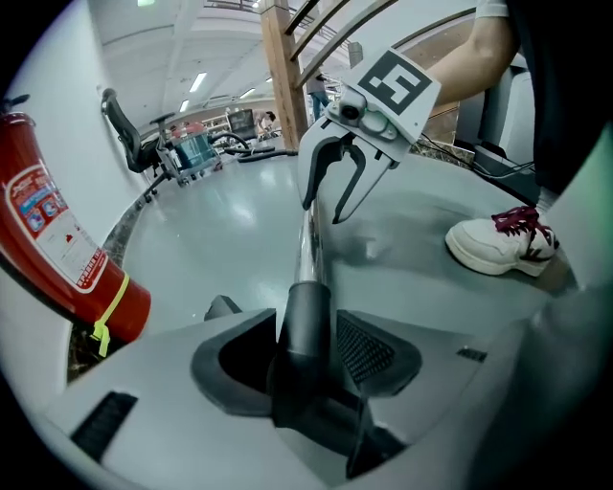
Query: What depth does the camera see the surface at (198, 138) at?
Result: Its depth is about 0.829 m.
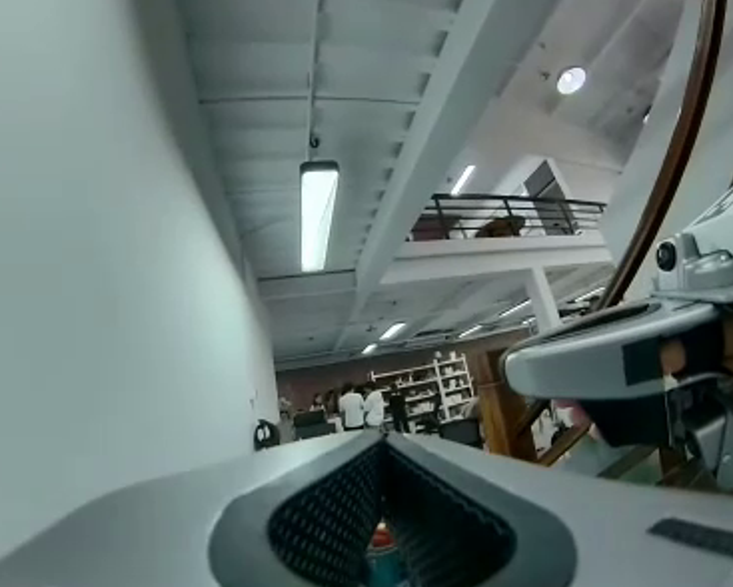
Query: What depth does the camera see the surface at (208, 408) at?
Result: Its depth is about 1.111 m.
